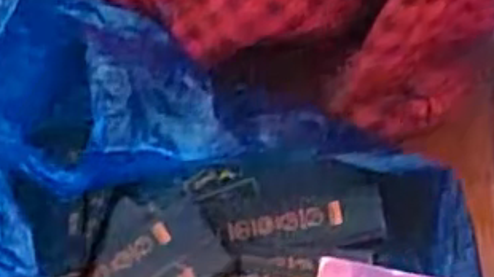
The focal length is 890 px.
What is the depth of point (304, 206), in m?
0.556
